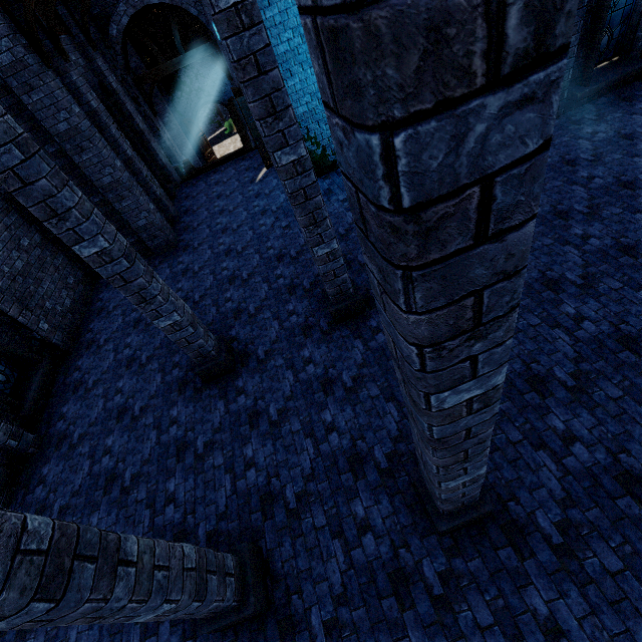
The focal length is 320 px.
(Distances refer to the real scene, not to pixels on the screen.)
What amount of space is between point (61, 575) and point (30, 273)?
32.9 feet

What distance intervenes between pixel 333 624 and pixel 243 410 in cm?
343

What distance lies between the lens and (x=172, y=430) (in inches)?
251

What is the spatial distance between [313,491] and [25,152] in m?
5.67

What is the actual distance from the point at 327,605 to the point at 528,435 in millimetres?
3430

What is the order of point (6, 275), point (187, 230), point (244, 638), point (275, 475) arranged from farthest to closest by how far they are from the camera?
point (187, 230)
point (6, 275)
point (275, 475)
point (244, 638)

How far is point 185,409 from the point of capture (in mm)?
6629

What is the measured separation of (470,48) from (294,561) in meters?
5.37

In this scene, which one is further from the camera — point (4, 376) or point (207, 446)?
point (4, 376)

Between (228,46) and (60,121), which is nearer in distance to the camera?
(228,46)

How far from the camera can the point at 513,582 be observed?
360 centimetres

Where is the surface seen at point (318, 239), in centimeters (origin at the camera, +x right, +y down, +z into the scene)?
(-4, -138, 540)

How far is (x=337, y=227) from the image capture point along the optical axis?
9188 millimetres

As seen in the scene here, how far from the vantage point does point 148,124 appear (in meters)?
15.9

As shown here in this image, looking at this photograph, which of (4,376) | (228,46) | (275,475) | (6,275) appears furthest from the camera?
(6,275)

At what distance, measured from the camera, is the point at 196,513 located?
5.19 metres

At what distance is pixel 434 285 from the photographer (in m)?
1.03

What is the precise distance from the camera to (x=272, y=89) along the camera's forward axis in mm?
3852

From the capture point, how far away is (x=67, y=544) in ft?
7.29

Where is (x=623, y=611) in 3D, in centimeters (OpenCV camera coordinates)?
(305, 293, 324)

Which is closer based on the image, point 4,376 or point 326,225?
point 326,225

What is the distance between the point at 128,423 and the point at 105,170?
291 inches

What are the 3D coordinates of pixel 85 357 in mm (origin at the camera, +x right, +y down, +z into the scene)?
(-6509, 1013, 8883)
